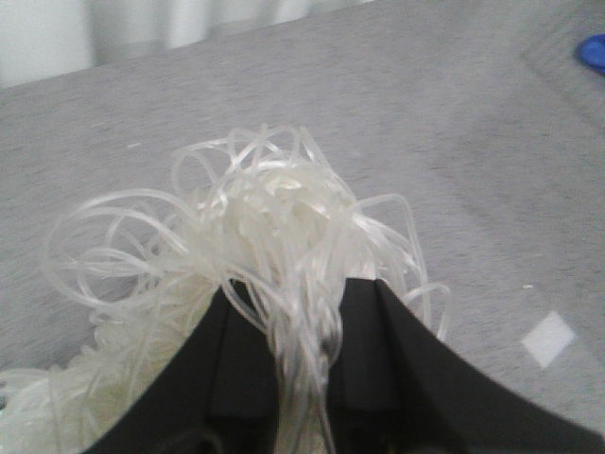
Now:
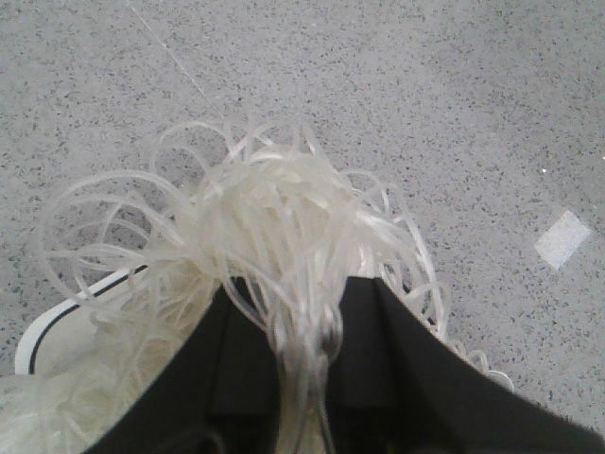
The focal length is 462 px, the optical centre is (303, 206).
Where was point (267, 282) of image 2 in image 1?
moved
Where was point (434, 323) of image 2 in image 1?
hidden
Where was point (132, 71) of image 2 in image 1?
hidden
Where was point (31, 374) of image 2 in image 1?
hidden
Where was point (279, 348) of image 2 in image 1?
moved
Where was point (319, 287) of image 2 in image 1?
moved
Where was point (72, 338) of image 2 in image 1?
hidden
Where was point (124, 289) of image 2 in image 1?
hidden
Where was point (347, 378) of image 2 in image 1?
on the gripper
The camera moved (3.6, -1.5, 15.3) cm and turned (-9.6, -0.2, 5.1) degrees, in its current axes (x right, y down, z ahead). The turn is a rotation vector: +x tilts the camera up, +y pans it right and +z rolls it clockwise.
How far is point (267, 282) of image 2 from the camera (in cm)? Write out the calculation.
Same point in image 1: it moved, so can't triangulate
Depth by eye: about 10.3 cm
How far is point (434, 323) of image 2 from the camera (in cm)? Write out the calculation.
Same point in image 1: hidden, so can't triangulate
Depth by eye: about 23.4 cm
